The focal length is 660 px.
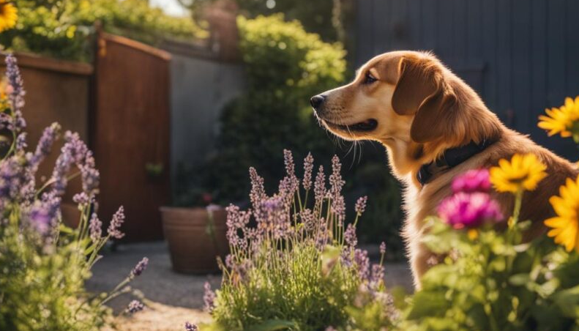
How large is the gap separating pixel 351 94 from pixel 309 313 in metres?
1.51

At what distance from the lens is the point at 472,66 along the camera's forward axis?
31.2 ft

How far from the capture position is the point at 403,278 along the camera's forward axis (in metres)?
5.79

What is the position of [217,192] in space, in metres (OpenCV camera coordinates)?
(-0.84, 0.32, 7.74)

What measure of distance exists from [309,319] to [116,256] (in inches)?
185

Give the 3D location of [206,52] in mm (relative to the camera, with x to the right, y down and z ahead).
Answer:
(-1194, -1635, 9610)

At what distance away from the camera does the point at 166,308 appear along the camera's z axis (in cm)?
462

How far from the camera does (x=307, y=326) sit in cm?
236

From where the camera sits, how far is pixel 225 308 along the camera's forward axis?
8.45 feet

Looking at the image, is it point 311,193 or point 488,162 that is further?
point 311,193

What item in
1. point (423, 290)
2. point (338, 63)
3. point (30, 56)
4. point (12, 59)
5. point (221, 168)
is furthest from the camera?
point (338, 63)

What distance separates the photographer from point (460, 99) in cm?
302

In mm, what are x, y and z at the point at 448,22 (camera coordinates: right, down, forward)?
(2347, -2115, 9734)

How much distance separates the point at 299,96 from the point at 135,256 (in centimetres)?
355

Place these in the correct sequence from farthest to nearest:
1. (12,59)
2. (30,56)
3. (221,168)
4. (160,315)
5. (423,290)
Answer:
(221,168) > (30,56) > (160,315) > (12,59) > (423,290)

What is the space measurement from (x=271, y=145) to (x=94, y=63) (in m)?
2.52

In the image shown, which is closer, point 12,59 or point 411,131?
point 12,59

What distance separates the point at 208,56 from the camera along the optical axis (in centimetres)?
965

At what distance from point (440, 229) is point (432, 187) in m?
1.21

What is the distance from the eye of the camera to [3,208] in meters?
1.92

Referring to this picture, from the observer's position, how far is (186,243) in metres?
5.93

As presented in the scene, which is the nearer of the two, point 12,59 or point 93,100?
point 12,59

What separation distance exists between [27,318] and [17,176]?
16.7 inches
